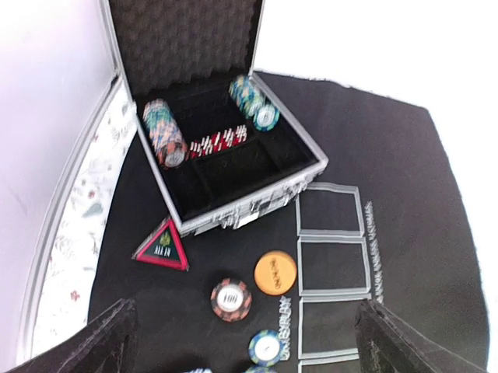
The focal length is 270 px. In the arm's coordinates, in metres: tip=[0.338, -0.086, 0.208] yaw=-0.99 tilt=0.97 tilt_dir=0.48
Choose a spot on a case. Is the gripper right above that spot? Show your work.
Case: at (184, 48)
Going straight down, the gripper lands at: (224, 319)
Offset right in the image ≈ -0.075 m
Offset up in the image ≈ 0.318 m
Image right, in the arm's axes = (cos(yaw), sin(yaw)) = (cos(-0.99), sin(-0.99)) = (0.549, -0.836)
Image up, in the arm's axes = (-sin(yaw), cos(yaw)) = (0.836, 0.549)
Move = offset right × image right + offset up × image up = -0.075 × (0.549, -0.836) + 0.318 × (0.836, 0.549) = (0.225, 0.237) m
Goal = tip + move = (0.338, -0.086) + (0.225, 0.237) = (0.563, 0.151) m
Length of the move = √(0.225² + 0.237²) = 0.327 m
Lined up (within 0.02 m)? 0.327 ≥ 0.02, so no
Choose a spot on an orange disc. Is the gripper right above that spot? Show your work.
Orange disc: at (275, 272)
Going straight down, the gripper lands at: (224, 319)
Offset right in the image ≈ 0.059 m
Offset up in the image ≈ 0.056 m
Image right, in the arm's axes = (cos(yaw), sin(yaw)) = (cos(-0.99), sin(-0.99)) = (0.549, -0.836)
Image up, in the arm's axes = (-sin(yaw), cos(yaw)) = (0.836, 0.549)
Move = offset right × image right + offset up × image up = 0.059 × (0.549, -0.836) + 0.056 × (0.836, 0.549) = (0.079, -0.019) m
Goal = tip + move = (0.338, -0.086) + (0.079, -0.019) = (0.417, -0.105) m
Length of the move = √(0.079² + (-0.019)²) = 0.081 m
Lined up (within 0.02 m)? 0.081 ≥ 0.02, so no
